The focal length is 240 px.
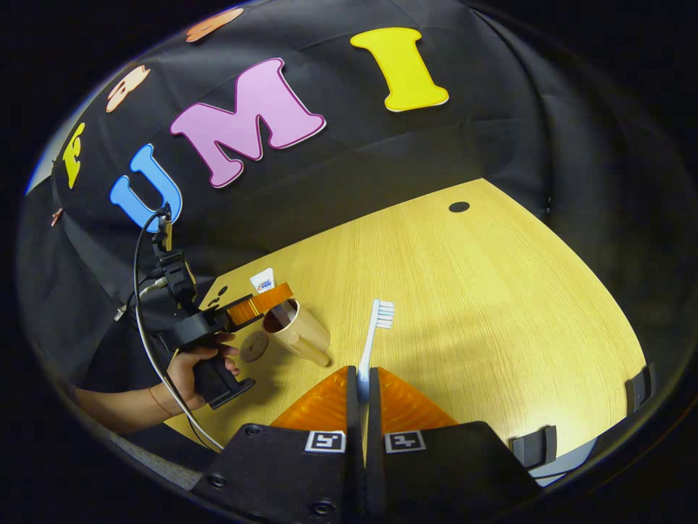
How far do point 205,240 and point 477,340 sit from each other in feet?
2.792

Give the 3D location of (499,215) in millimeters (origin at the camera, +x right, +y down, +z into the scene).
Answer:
(327, -118, 425)

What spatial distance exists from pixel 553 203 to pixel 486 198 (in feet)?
0.981

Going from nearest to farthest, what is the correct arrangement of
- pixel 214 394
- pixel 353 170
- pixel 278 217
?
pixel 214 394 < pixel 353 170 < pixel 278 217

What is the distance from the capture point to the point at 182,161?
48.9 centimetres

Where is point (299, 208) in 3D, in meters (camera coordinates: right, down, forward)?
(-0.148, -0.179, 0.666)

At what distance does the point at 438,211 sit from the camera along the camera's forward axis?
54.6cm

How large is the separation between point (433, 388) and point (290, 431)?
0.777ft

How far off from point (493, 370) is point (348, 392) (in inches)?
8.46

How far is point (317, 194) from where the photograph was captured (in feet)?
2.077

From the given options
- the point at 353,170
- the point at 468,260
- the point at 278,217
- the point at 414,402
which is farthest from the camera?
the point at 278,217

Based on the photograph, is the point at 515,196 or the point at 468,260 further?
the point at 515,196

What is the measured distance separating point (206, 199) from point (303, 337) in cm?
57.1

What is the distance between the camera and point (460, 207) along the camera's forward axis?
1.694 ft

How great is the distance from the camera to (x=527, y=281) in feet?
0.920

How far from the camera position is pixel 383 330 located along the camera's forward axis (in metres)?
0.352

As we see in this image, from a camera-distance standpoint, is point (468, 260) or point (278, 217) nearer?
point (468, 260)

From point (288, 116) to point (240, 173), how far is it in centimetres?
22.1

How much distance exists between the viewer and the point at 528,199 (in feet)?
1.941

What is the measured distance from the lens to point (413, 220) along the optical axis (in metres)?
0.568

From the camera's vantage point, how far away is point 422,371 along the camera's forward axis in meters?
0.264

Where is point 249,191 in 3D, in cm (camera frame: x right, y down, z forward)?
(-28.8, -23.2, 60.2)

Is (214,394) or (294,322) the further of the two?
(294,322)
